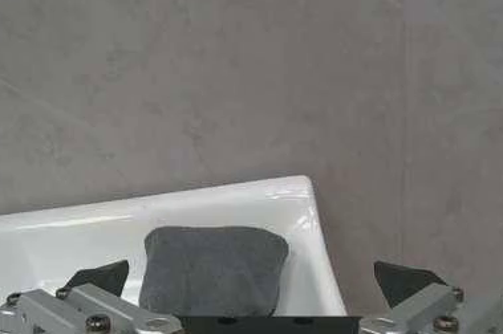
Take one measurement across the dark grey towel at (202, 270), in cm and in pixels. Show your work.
Actual size ~ 8.7 cm
Edges: (146, 269), (280, 272)
Size in the image = sqrt((280 - 146)**2 + (272 - 269)**2) = 134 px
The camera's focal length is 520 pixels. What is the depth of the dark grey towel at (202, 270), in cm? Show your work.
Depth = focal length * actual size / size in the image = 520 * 8.7 / 134 = 33.8 cm
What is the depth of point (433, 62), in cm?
36.9
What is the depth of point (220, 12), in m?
0.347
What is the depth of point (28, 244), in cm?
38.6
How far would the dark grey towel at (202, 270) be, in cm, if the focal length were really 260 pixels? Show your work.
Depth = focal length * actual size / size in the image = 260 * 8.7 / 134 = 16.9 cm
